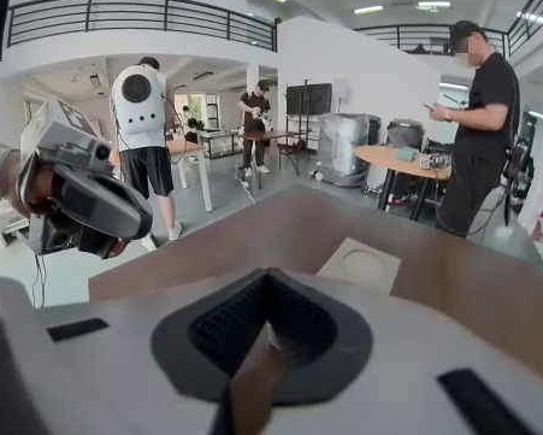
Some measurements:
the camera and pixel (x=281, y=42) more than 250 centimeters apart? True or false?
True.
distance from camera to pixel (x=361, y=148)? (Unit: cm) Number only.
165.4
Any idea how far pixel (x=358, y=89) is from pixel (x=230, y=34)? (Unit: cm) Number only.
323.7
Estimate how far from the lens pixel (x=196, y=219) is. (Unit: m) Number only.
1.937
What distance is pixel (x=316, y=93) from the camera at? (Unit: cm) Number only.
336.3
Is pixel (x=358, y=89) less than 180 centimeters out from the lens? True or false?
False.
